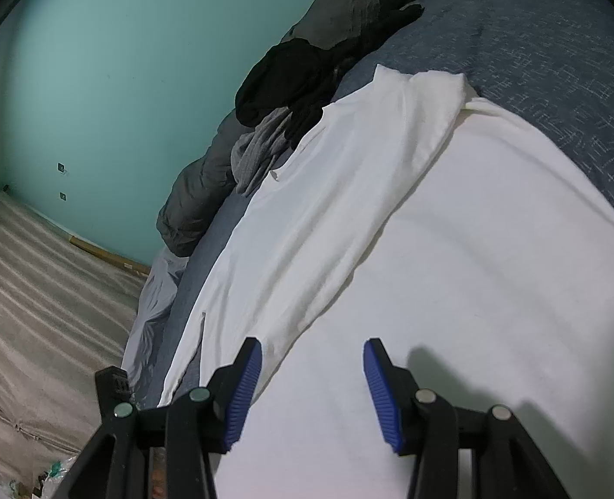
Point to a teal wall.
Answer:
[118,87]

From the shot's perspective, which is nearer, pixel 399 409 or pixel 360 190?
pixel 399 409

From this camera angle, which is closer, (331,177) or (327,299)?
(327,299)

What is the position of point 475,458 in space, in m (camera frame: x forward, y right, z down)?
(0.050, 0.052, 0.063)

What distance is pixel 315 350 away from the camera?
0.624 feet

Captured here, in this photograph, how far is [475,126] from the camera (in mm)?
148

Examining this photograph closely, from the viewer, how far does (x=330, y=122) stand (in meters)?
0.407

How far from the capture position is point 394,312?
147 millimetres

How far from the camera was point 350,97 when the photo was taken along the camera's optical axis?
1.258ft

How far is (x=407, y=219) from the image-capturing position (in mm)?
172

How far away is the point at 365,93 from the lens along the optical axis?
0.351m

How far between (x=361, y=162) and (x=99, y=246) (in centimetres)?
222.2

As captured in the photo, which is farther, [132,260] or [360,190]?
[132,260]

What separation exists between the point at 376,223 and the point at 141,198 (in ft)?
5.225

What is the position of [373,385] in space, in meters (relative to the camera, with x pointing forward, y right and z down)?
(0.093, 0.026, 0.053)

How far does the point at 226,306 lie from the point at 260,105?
0.586 meters

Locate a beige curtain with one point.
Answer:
(31,304)

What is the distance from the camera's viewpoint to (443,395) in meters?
0.096

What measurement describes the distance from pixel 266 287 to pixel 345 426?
189mm
